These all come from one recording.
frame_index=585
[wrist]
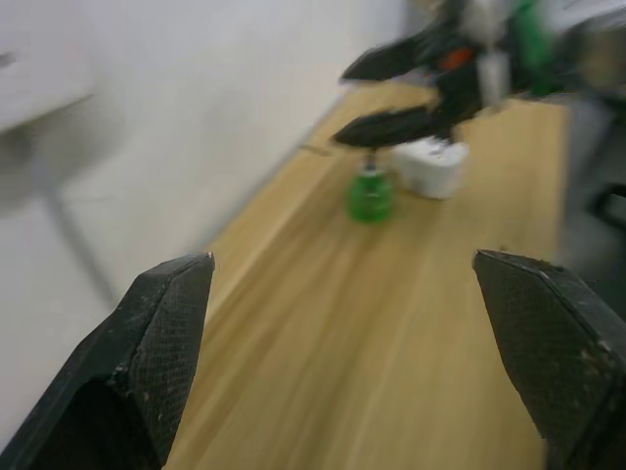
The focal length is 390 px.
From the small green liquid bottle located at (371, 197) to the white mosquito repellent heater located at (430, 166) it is 2.8 inches.
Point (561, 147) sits 17.7 inches from the camera.
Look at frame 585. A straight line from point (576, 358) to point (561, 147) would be 18.6 inches long.
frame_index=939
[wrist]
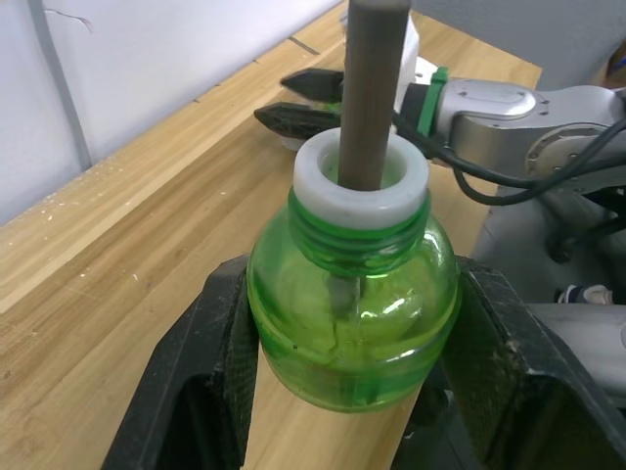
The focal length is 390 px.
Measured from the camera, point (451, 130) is 10.2 inches away.
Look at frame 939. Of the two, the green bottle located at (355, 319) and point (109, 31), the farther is point (109, 31).
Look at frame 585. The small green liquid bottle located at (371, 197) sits 14.4 inches from the camera.
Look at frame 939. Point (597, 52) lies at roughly 31.8 inches from the camera.
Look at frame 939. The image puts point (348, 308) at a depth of 2.5 inches.
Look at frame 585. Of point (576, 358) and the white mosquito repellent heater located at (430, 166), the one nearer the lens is point (576, 358).
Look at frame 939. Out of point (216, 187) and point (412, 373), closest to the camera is point (412, 373).
